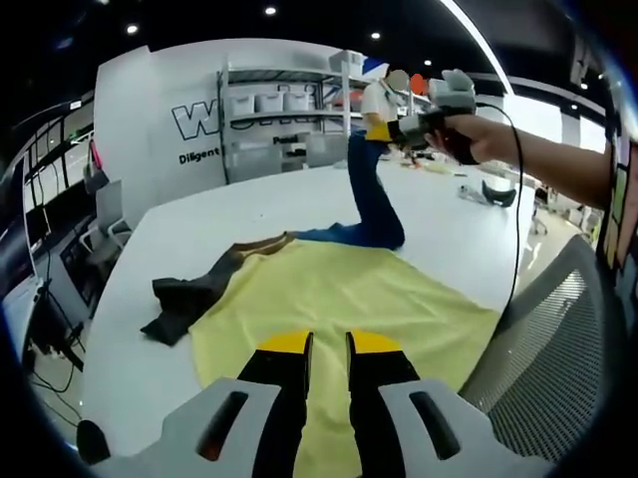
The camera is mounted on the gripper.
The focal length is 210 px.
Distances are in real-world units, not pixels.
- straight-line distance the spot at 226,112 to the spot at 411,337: 221.1 centimetres
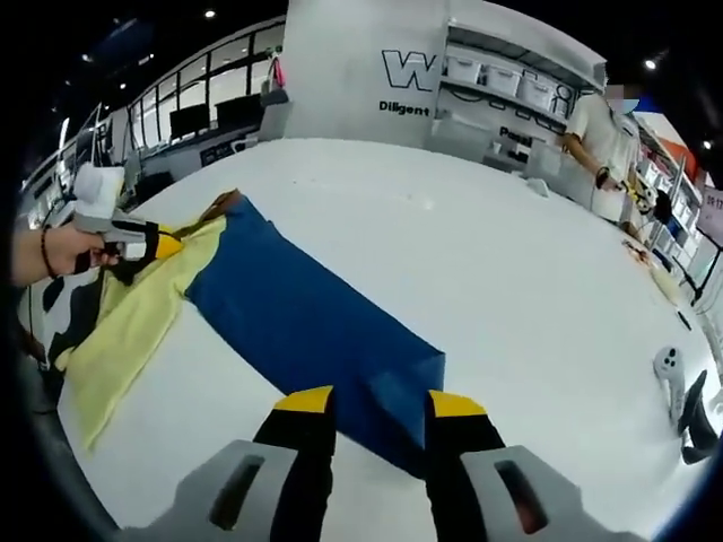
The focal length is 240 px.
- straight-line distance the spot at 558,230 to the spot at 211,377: 64.8 centimetres
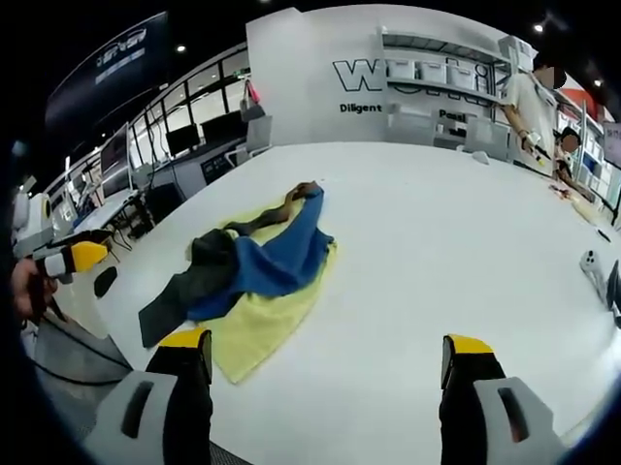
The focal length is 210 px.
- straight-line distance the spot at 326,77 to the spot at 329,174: 233.4 centimetres
